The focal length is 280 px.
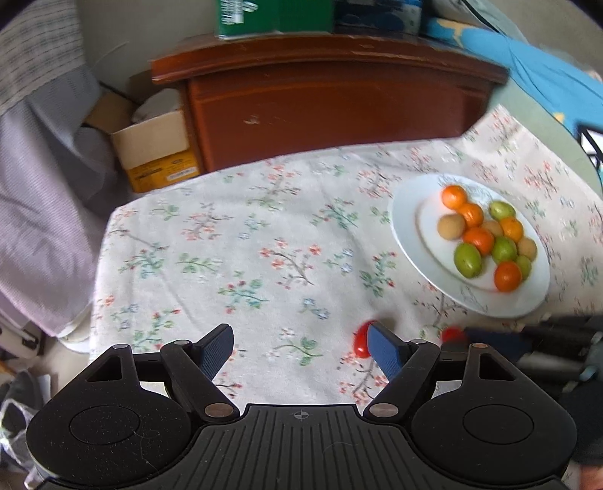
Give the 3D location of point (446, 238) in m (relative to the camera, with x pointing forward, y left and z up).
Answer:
(0.254, -0.143, 0.022)

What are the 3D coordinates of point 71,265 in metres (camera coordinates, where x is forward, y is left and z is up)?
(0.360, 0.395, -0.008)

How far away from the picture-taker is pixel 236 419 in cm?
5.6

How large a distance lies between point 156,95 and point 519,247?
0.677m

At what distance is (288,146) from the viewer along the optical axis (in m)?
0.325

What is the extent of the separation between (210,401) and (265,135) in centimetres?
30.3

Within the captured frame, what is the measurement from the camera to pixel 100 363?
0.071 meters

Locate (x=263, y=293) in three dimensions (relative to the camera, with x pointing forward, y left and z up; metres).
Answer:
(0.231, 0.032, -0.027)

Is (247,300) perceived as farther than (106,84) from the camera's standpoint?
No

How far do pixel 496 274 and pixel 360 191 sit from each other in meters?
0.174

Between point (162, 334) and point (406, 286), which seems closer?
point (162, 334)

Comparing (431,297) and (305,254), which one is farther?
(305,254)

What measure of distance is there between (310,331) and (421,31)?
0.609m

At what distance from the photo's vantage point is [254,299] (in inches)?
8.96

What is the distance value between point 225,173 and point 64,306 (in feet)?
1.263

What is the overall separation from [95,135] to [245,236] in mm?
320

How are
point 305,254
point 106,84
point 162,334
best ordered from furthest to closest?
point 106,84 → point 305,254 → point 162,334

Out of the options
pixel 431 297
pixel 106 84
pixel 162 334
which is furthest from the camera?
pixel 106 84

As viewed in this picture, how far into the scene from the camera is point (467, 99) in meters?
0.320

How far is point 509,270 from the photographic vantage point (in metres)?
0.206

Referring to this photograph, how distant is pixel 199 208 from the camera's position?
0.296 meters

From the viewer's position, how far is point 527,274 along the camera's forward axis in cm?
21.6

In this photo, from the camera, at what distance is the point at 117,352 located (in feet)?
0.260
